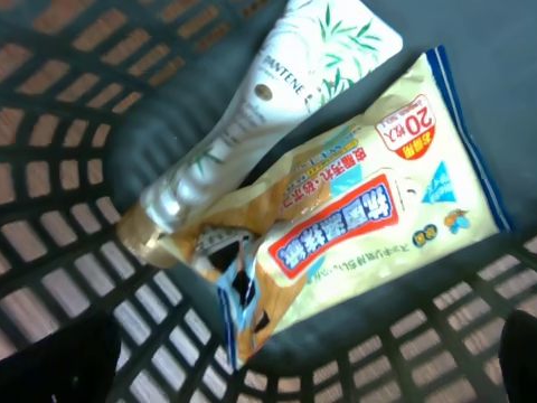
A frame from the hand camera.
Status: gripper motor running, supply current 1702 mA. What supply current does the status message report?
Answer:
The reported supply current is 1702 mA.
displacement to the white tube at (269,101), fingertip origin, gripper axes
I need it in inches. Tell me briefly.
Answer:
Roughly 0.8 inches to the left, 1.3 inches up and 5.7 inches forward.
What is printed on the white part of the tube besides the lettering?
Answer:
green leaves
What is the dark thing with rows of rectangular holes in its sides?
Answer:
It is a plastic basket.
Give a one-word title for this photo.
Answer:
Toiletries
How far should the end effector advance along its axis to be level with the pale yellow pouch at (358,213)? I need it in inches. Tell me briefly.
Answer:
The pale yellow pouch at (358,213): 5.5 inches.
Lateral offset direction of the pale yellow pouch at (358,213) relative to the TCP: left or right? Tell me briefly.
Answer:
Easy: right.
